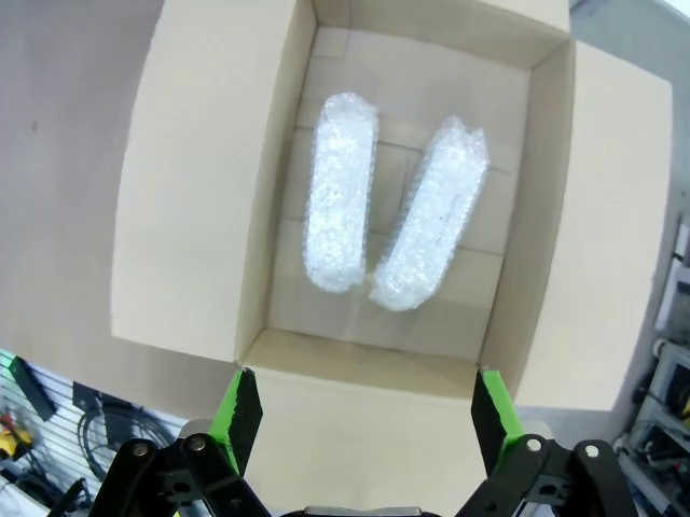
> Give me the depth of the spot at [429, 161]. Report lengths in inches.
Maybe 13 in.
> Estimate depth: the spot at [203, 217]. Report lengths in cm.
That's 30 cm.
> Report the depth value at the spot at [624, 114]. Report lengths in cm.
It's about 28 cm away.
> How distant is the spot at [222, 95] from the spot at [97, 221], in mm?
Approximately 264 mm.
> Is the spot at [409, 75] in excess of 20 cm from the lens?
Yes.
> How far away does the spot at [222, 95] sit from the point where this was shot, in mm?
282 mm from the camera.
